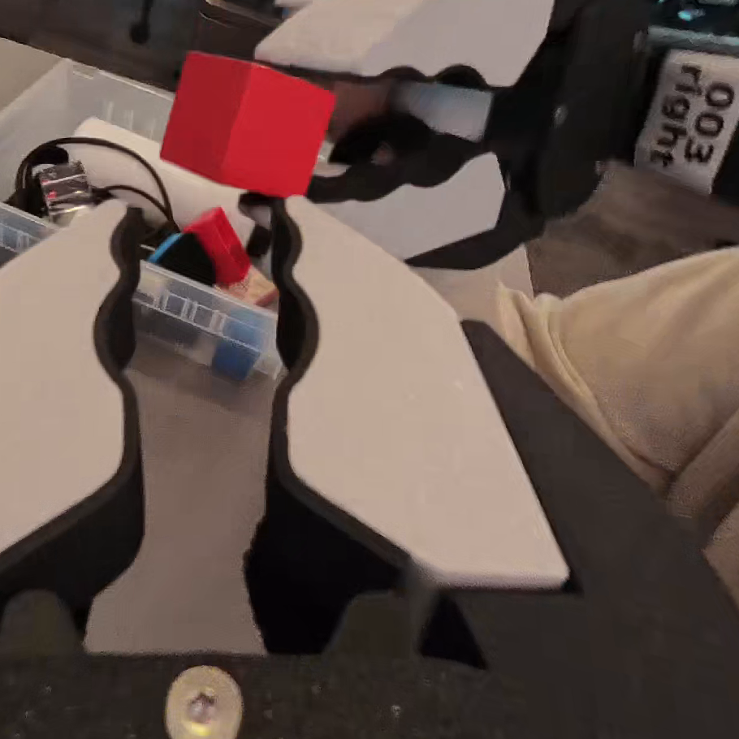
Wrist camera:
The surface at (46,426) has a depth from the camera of 0.07 m.
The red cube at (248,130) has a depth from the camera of 0.13 m.
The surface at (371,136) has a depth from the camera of 0.21 m.
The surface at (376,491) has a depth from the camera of 0.08 m.
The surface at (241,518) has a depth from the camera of 0.47 m.
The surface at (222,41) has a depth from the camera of 1.57 m.
